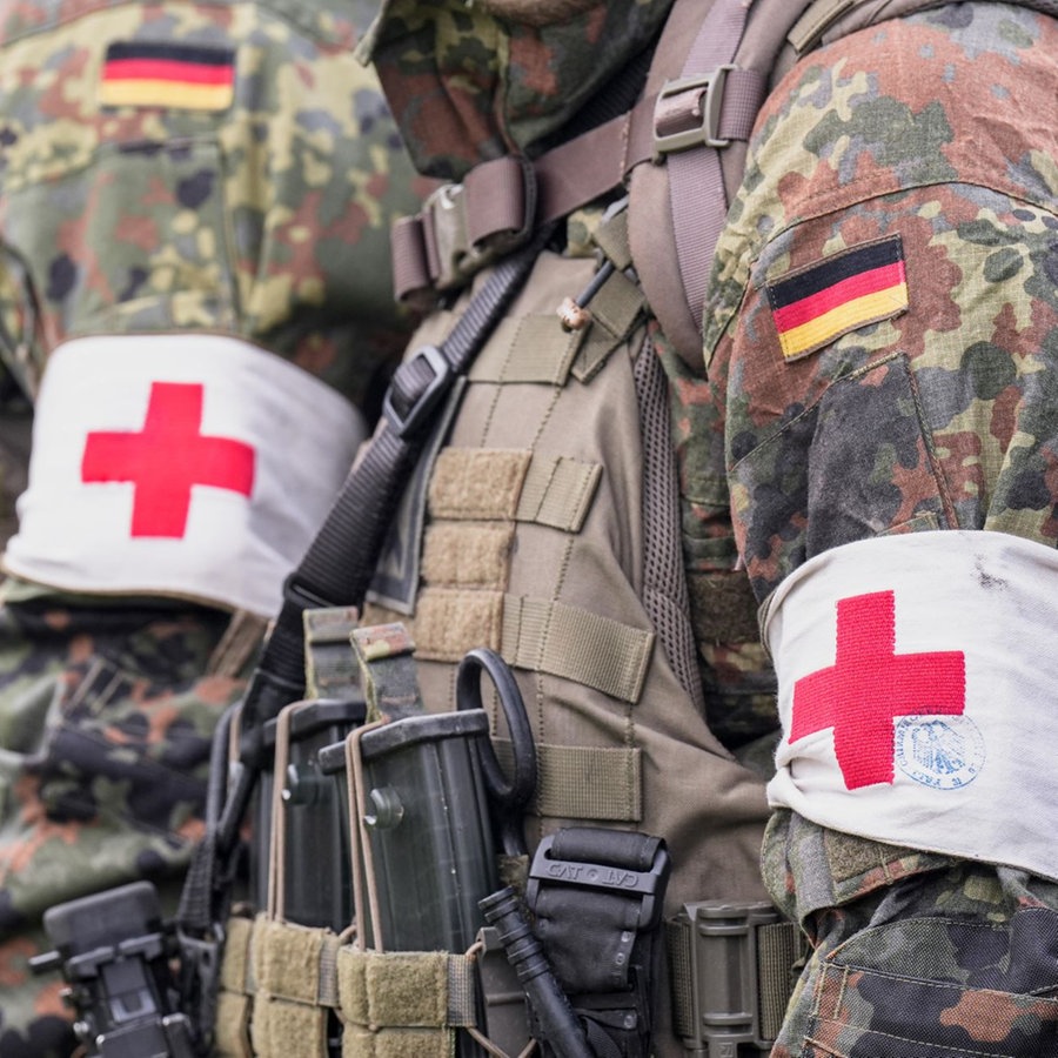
What is the distance between the camera and the adjustment strap at (569, 174)?
A. 43.4 in
B. 66.0 in
A
To grasp the black rifle sling, what opening width is needed?
A. 2.8 in
B. 1.4 in
B
Work out how far the black rifle sling is from the camera's viewpoint.
A. 12.6 in
B. 24.0 in
C. 45.7 in
D. 6.6 in
C
